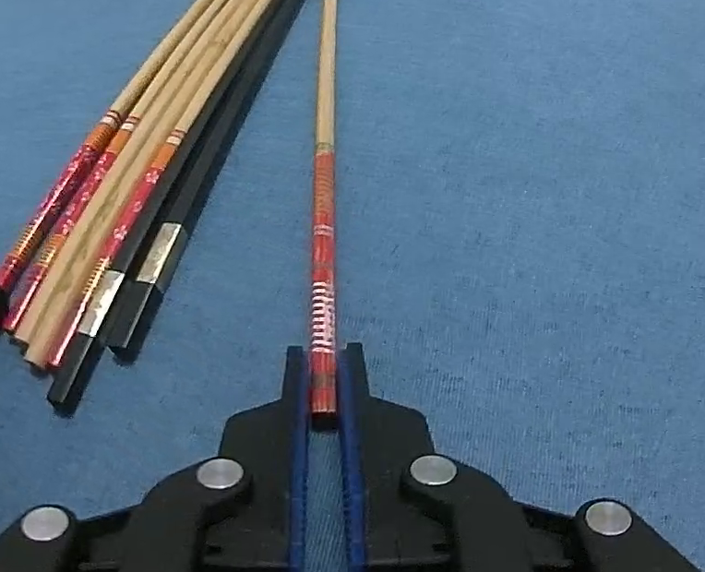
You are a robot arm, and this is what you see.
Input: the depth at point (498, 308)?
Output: 13.5 cm
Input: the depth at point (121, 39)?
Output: 22.1 cm
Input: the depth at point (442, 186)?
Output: 15.7 cm
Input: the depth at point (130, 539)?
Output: 6.4 cm
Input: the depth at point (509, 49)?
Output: 19.3 cm
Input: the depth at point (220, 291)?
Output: 14.4 cm
